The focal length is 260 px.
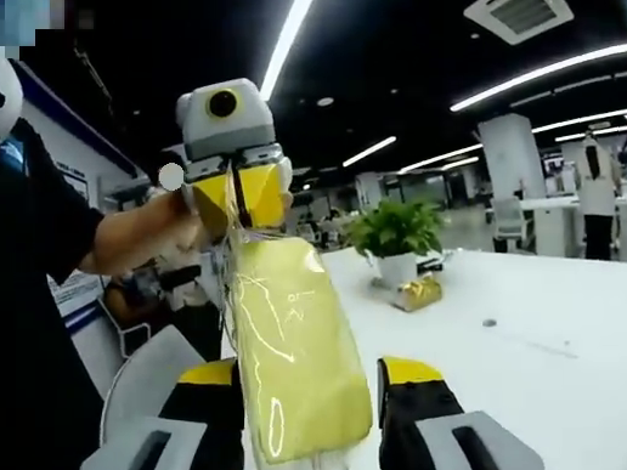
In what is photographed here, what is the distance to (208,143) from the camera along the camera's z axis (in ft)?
0.611

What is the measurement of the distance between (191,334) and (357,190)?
15.110 ft

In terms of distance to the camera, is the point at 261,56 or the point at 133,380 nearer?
the point at 133,380

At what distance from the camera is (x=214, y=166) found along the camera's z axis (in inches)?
6.69

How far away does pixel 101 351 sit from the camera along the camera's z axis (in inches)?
51.88

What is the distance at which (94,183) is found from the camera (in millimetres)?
1978

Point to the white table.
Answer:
(551, 362)

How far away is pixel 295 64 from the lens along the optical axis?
2.470 metres

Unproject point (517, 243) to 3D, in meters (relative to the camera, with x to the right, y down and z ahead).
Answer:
(2.580, 0.066, 2.509)

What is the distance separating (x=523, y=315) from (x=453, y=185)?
521.4 centimetres

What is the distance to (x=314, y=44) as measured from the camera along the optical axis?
7.060 feet

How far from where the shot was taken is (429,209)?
841 mm

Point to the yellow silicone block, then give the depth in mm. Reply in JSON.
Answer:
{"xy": [294, 349], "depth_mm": 71}

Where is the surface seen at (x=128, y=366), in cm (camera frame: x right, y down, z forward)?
(-30.9, 21.4, 30.3)

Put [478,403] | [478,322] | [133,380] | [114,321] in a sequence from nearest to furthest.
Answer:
[478,403]
[133,380]
[478,322]
[114,321]

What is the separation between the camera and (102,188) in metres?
2.155

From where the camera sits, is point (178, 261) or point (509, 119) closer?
point (178, 261)

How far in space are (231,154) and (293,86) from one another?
3292 millimetres

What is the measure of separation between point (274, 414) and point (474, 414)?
0.063 metres
